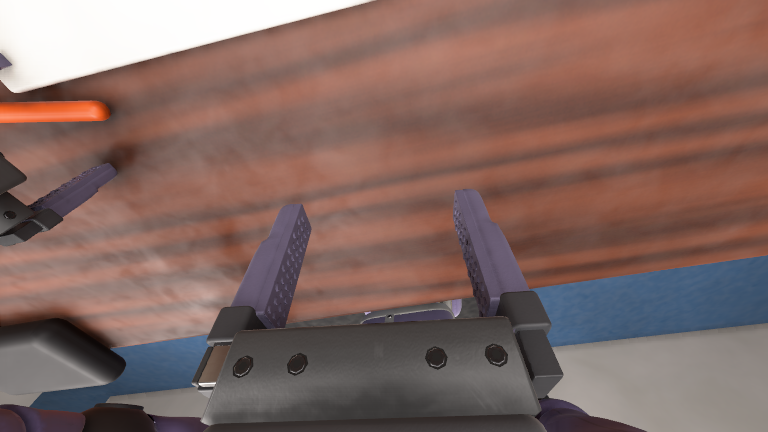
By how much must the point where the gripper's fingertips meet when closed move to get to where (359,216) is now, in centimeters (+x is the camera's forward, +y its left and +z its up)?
(11.3, 1.9, -0.3)

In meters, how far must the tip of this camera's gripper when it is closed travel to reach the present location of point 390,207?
0.108

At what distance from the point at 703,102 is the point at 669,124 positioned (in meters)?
0.020

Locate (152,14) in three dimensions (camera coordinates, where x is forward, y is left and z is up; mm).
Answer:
(155, 130, 113)

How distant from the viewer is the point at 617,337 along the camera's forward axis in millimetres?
1691

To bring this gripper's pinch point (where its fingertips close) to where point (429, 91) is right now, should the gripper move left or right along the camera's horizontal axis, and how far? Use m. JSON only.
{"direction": "right", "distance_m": 0.033}

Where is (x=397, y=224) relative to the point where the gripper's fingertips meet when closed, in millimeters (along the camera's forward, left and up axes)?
(118, -14, -10)

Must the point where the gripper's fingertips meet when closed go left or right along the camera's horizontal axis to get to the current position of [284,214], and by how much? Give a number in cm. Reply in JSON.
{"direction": "left", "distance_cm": 4.1}

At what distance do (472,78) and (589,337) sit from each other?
2108 millimetres

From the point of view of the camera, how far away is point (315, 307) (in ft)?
1.045

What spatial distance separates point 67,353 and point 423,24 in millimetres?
512

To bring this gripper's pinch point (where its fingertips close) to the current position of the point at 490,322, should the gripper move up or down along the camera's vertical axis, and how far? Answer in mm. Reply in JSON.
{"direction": "down", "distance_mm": 28}

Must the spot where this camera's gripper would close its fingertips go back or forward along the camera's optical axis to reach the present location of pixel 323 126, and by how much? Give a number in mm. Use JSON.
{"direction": "forward", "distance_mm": 68}

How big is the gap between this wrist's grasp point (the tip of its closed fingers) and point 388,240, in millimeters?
132

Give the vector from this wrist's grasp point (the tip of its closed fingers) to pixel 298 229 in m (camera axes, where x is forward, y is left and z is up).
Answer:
(-0.012, 0.034, -0.009)

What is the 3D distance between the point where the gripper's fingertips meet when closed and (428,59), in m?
0.109

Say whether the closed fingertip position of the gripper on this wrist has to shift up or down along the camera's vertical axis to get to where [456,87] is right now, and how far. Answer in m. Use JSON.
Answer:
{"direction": "up", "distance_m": 0.082}

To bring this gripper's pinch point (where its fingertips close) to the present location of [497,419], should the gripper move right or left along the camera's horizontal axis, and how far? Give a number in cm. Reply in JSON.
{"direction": "right", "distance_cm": 2.4}

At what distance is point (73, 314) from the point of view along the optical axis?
0.331m

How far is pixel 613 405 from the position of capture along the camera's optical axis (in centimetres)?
146.1
